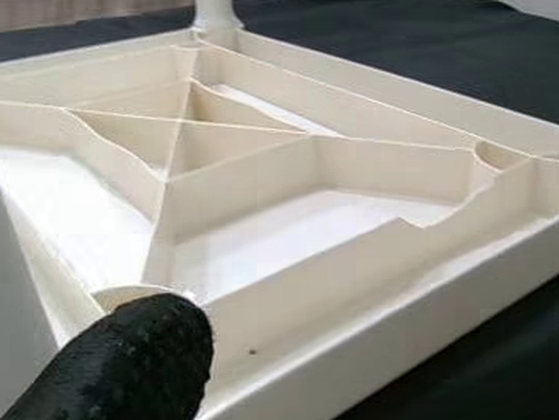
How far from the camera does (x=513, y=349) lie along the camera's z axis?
0.253 metres

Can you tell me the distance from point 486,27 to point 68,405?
2.731 feet

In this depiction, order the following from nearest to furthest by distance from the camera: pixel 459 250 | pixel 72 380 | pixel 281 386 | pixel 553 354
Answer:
pixel 72 380 → pixel 281 386 → pixel 553 354 → pixel 459 250

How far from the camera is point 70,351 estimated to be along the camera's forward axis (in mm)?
79

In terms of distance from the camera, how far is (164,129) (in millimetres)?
425

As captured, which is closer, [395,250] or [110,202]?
[395,250]

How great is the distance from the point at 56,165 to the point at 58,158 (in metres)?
0.010

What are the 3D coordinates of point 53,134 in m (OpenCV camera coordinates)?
(-0.152, -0.051, 0.460)

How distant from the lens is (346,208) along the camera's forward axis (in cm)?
35.9

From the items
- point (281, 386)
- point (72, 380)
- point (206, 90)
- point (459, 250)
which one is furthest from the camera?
point (206, 90)

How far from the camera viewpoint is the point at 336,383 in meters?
0.224

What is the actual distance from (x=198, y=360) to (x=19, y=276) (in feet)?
0.292

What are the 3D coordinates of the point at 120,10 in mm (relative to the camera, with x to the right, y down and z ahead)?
(-316, -402, 1365)

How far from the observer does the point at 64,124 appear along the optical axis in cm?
44.9

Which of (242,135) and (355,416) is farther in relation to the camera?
(242,135)

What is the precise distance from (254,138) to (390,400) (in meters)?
0.204

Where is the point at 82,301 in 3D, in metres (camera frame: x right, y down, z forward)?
(-0.071, 0.034, 0.241)

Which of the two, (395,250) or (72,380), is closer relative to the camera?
(72,380)

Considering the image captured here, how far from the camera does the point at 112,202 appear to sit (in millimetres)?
386

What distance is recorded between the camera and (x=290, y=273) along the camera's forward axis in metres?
0.259

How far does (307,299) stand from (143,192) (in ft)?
0.468

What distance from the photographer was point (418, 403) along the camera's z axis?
0.767ft

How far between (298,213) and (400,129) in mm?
106
